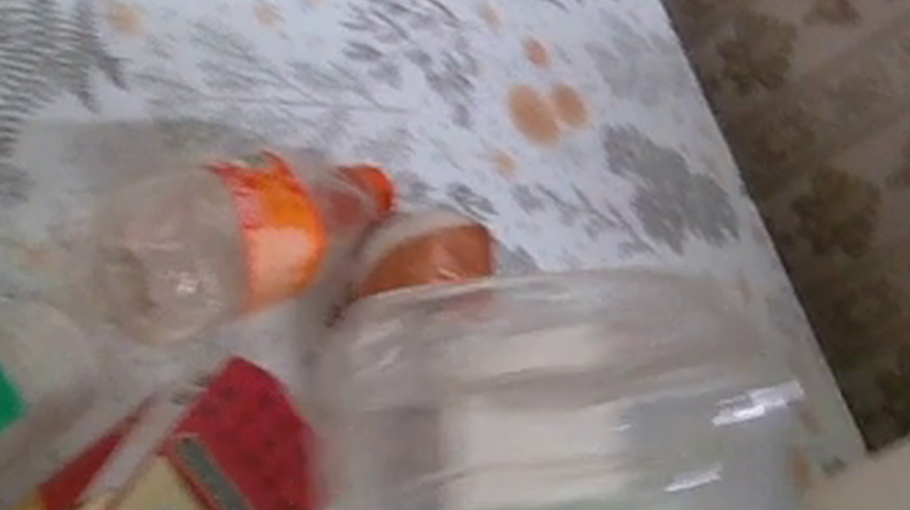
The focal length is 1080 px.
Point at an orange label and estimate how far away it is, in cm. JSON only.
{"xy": [279, 213], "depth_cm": 38.0}
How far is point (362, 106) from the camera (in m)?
0.525
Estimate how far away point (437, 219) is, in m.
0.424
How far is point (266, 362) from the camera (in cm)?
41.1
